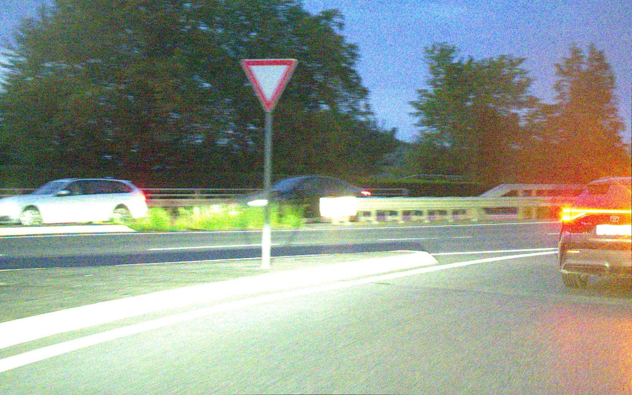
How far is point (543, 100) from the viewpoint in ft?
245

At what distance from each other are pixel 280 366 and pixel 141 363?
1154 mm

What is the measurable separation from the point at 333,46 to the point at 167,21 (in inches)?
386

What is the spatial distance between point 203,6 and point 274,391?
4567cm

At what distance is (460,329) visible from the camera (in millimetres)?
11761

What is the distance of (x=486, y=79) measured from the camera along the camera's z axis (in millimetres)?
76222

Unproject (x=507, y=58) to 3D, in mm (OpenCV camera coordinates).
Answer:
(13068, -9080, 76133)

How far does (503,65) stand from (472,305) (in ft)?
211

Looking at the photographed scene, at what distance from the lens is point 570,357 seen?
1007 cm

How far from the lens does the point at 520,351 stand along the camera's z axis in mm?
10418

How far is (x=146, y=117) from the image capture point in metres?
50.0

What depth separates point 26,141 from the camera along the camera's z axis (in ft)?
157

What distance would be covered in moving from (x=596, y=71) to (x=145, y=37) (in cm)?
3493

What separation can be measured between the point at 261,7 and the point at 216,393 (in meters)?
49.7

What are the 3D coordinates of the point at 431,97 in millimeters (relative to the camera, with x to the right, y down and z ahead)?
(8116, -6539, 77780)

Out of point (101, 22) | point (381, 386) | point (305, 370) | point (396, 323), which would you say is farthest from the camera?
point (101, 22)

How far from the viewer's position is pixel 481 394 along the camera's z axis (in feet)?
27.3

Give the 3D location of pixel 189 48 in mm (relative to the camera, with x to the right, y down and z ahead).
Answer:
(-5592, -6448, 50624)

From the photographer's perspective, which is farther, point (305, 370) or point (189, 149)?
point (189, 149)

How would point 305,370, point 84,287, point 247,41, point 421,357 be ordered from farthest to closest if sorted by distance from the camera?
point 247,41 > point 84,287 > point 421,357 > point 305,370

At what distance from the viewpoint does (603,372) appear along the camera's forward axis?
30.7 feet

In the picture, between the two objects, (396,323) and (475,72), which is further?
(475,72)

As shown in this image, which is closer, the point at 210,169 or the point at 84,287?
the point at 84,287
